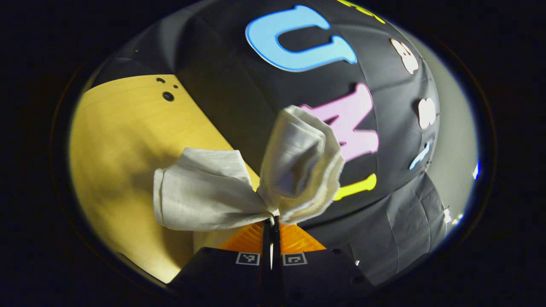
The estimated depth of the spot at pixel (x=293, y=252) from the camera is 68 mm.
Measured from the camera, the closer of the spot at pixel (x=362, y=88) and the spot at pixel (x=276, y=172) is the spot at pixel (x=276, y=172).
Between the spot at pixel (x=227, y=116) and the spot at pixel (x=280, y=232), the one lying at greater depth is the spot at pixel (x=227, y=116).
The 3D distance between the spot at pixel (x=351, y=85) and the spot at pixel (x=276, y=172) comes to 474 mm.
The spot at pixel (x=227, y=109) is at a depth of 466 mm.
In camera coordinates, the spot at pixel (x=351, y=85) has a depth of 364 mm.
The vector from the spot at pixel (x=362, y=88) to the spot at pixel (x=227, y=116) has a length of 529 mm.
